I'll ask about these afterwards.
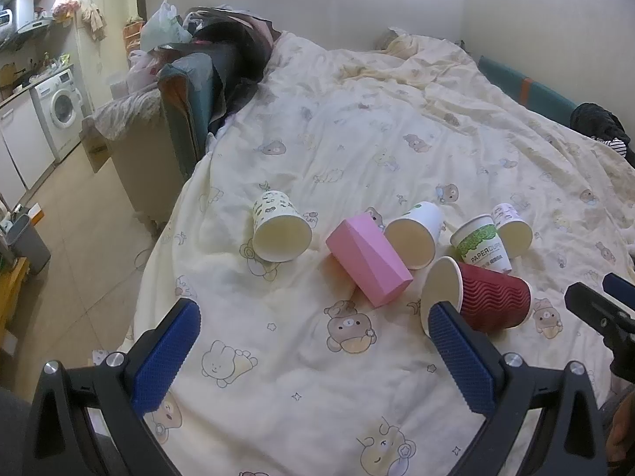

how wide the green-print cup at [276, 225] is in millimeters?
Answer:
64 mm or so.
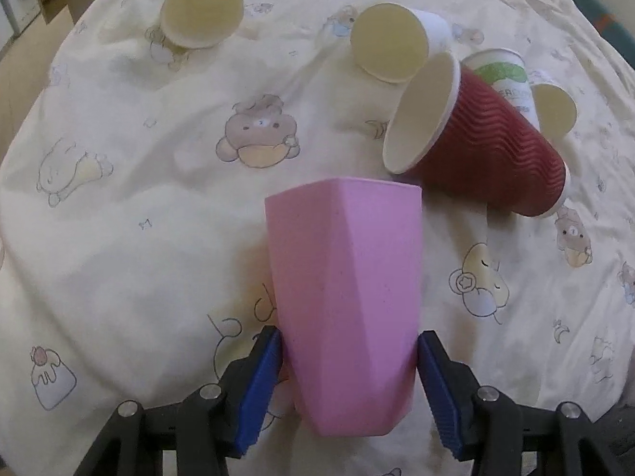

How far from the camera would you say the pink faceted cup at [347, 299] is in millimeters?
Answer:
Its depth is about 96 mm.
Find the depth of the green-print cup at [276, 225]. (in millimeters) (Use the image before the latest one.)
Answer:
It's roughly 301 mm from the lens.
